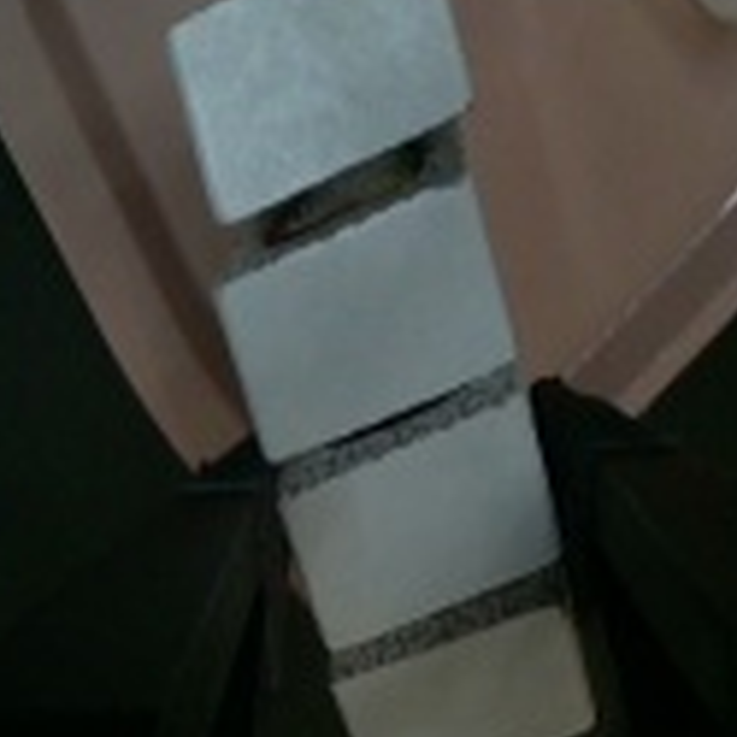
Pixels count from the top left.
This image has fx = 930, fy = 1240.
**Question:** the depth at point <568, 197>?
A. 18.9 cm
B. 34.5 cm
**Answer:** A

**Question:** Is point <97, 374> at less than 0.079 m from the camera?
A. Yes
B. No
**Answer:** B

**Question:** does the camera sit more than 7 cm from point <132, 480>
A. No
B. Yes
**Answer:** B

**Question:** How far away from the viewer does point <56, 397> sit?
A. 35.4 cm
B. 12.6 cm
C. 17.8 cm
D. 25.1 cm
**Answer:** C

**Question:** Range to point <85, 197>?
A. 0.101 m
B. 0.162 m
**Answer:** B

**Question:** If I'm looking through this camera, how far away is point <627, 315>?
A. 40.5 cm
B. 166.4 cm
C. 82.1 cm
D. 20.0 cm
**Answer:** D

